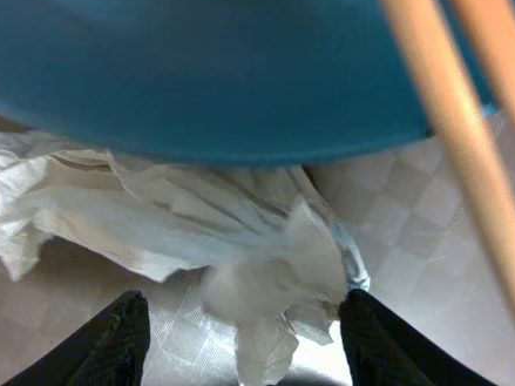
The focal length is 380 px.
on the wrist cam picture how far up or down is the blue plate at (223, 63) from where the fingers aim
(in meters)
0.054 up

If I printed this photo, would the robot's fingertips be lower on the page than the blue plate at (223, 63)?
yes

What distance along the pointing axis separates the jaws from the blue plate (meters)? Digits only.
0.034

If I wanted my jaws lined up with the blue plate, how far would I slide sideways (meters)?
0.004 to the left

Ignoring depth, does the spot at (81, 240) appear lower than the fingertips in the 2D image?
no

